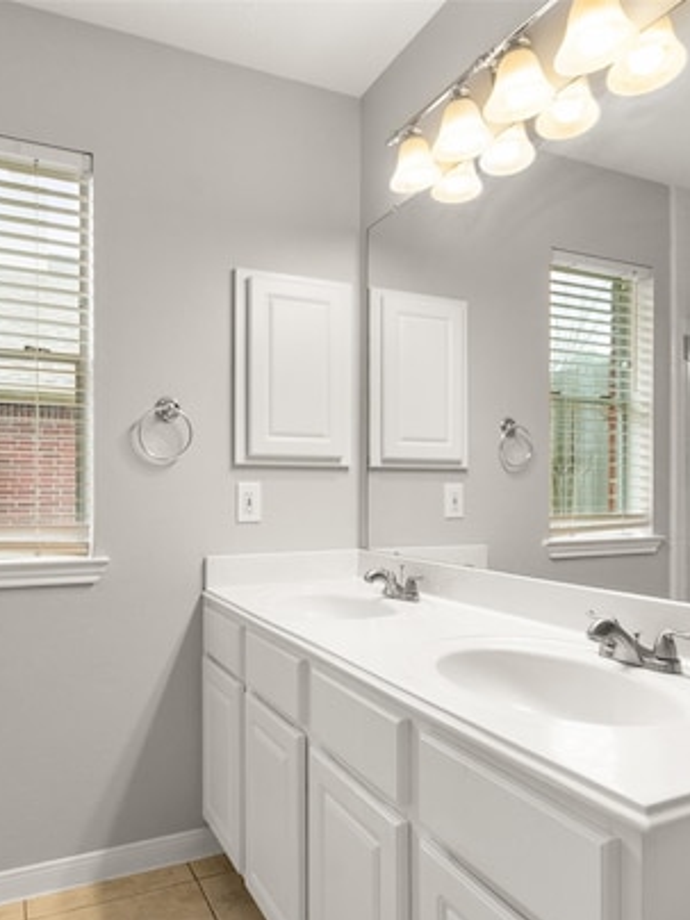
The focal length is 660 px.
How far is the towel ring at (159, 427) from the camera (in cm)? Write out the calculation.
Opposite edges: (184, 409), (137, 456)
Actual span ≈ 19.5 cm
Span in pixels = √((184 - 137)² + (456 - 409)²) = 66 px
Distance from the camera = focal length · actual span / span in pixels = 660 · 19.5 / 66 = 195.0 cm
